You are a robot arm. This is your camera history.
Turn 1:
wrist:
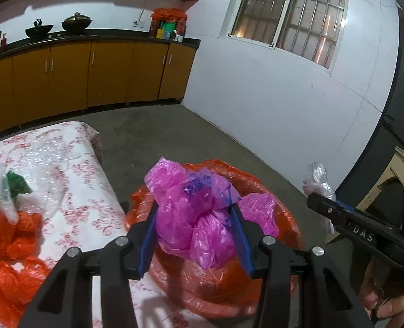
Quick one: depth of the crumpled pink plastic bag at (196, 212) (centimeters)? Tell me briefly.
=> It's roughly 10.4 centimeters from the lens.
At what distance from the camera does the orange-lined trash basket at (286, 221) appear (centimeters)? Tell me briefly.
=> I'd estimate 29.2 centimeters.
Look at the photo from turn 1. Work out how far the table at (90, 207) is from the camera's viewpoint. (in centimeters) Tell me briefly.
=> The camera is 19.9 centimeters from the table at (90, 207).
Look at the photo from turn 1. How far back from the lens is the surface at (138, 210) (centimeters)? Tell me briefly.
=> Looks like 21.8 centimeters.
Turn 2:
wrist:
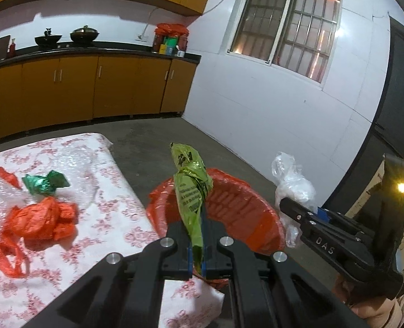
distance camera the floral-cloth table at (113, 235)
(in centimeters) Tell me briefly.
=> The depth is 22.6 centimeters.
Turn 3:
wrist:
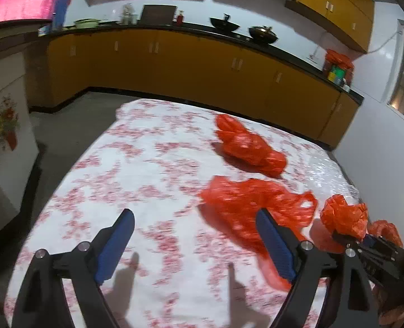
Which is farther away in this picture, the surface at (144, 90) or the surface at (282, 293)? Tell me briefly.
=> My answer is the surface at (144, 90).
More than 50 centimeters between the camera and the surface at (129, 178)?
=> No.
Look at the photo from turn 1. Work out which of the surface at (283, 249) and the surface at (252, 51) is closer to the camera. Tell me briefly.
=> It's the surface at (283, 249).
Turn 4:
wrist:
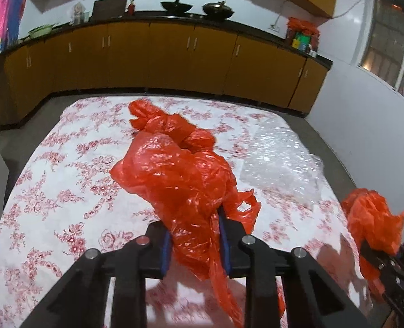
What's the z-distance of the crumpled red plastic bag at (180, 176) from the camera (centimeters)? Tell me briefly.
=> Somewhere near 8.9 centimeters.
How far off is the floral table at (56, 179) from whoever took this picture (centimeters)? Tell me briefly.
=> It's roughly 17.4 centimeters from the lens.
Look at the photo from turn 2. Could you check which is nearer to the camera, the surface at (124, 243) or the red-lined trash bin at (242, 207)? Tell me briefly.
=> Closer: the surface at (124, 243)
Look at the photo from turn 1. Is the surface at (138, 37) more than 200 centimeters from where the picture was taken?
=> No.
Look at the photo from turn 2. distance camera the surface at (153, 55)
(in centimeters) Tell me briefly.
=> The depth is 144.4 centimeters.
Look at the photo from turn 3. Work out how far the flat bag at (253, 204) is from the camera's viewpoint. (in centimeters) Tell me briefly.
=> Estimated at 16.2 centimeters.
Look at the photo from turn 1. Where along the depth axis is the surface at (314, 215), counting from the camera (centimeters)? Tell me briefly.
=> About 108.7 centimeters from the camera.
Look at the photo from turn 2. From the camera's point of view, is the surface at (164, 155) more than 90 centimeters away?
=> Yes.
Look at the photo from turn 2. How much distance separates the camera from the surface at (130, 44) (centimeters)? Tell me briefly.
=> 160.8 centimeters.
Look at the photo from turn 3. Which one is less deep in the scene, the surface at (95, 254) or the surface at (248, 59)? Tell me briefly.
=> I'd say the surface at (95, 254).
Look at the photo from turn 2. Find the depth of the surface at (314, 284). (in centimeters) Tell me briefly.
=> That's 4.5 centimeters.
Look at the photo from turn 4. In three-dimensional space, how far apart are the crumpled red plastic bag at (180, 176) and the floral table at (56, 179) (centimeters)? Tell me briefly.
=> 20.6 centimeters or so.
